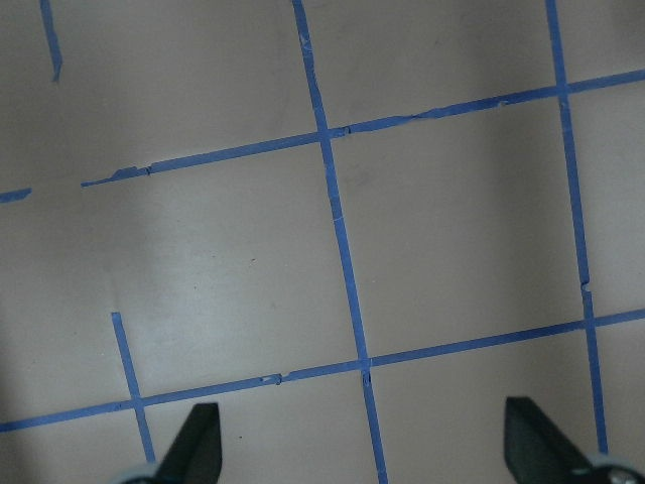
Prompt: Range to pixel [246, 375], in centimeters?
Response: 49.9 centimeters

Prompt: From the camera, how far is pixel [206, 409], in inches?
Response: 5.5 inches

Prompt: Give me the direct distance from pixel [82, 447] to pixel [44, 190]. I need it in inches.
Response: 11.0 inches

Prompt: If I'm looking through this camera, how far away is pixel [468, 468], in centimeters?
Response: 50.9 centimeters

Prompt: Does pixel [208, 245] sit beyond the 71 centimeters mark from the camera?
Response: no

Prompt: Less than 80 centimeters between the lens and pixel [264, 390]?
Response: yes

